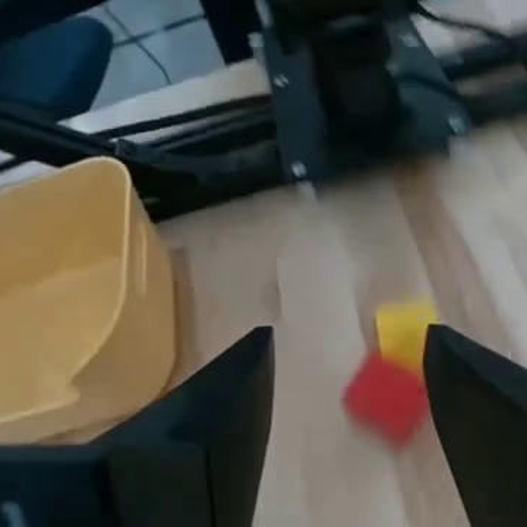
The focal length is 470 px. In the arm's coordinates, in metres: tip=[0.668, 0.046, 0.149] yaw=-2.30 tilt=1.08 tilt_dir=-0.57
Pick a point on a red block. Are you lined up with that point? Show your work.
Red block: pixel (385, 395)
Going straight down, the gripper lands at: (417, 497)
Offset right in the image ≈ -0.006 m
Offset up in the image ≈ 0.037 m
Image right, in the arm's axes = (cos(yaw), sin(yaw)) = (cos(-2.30), sin(-2.30)) = (-0.666, -0.746)
Image up, in the arm's axes = (-sin(yaw), cos(yaw)) = (0.746, -0.666)
Move = offset right × image right + offset up × image up = -0.006 × (-0.666, -0.746) + 0.037 × (0.746, -0.666) = (0.032, -0.020) m
Target = tip + move = (0.668, 0.046) + (0.032, -0.020) = (0.700, 0.026) m
Length of the move = √(0.032² + (-0.020)²) = 0.038 m
Lined up (within 0.02 m)? 0.038 ≥ 0.02, so no
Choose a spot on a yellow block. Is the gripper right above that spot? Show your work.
Yellow block: pixel (407, 328)
Going straight down, the gripper lands at: (417, 497)
Offset right in the image ≈ 0.008 m, after correcting for the viewing angle (in raw pixels, the point is left of the landing spot)
Offset up in the image ≈ 0.073 m
Image right, in the arm's axes = (cos(yaw), sin(yaw)) = (cos(-2.30), sin(-2.30)) = (-0.666, -0.746)
Image up, in the arm's axes = (-sin(yaw), cos(yaw)) = (0.746, -0.666)
Move = offset right × image right + offset up × image up = 0.008 × (-0.666, -0.746) + 0.073 × (0.746, -0.666) = (0.049, -0.055) m
Target = tip + move = (0.668, 0.046) + (0.049, -0.055) = (0.717, -0.009) m
Length of the move = √(0.049² + (-0.055)²) = 0.074 m
Lined up (within 0.02 m)? 0.074 ≥ 0.02, so no
